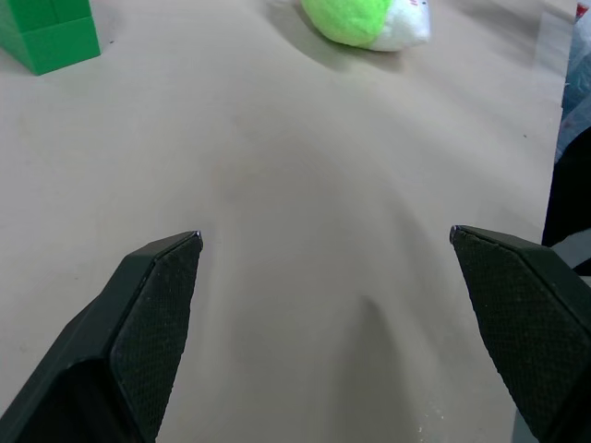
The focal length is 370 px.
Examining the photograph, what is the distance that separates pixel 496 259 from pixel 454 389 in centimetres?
5.7

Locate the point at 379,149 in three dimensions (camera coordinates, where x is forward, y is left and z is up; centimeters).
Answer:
(17.9, -4.1, 3.5)

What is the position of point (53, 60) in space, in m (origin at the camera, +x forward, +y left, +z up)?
(0.161, 0.109, 0.072)

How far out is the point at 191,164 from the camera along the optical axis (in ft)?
0.482

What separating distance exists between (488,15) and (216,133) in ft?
1.017

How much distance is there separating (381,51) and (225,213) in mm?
162

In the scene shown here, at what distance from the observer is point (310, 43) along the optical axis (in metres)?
0.230

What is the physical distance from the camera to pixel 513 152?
20.6 cm

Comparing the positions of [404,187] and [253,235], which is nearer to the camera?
[253,235]

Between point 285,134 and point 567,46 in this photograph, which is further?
point 567,46

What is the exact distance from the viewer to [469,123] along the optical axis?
0.702 feet

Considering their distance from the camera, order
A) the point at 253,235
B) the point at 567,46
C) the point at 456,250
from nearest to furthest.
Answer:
the point at 456,250 < the point at 253,235 < the point at 567,46

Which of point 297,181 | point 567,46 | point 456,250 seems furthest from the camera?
point 567,46

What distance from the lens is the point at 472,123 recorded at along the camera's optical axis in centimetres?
21.5

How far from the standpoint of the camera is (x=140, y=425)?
0.062m

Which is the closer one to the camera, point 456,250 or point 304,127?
point 456,250

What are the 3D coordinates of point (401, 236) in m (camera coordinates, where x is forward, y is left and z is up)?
(0.147, -0.042, -0.006)

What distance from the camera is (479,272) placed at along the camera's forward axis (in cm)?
8.7

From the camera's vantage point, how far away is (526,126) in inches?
8.92

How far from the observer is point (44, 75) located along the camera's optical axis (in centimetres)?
16.2

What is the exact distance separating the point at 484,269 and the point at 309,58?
17.7 centimetres

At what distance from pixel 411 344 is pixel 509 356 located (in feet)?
0.157

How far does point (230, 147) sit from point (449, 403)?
0.411 ft
